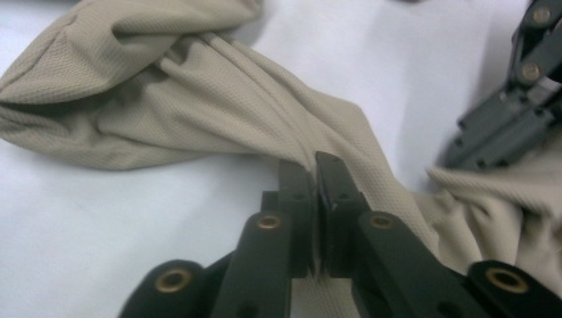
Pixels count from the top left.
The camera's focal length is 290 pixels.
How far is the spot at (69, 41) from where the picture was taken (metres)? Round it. 0.10 m
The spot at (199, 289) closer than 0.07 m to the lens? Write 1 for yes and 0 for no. 1
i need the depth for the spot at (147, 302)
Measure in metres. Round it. 0.05 m
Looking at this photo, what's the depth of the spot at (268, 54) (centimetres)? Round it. 15 cm
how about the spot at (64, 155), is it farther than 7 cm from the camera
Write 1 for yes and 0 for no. 1
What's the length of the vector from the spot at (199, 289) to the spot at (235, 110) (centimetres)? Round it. 7 cm
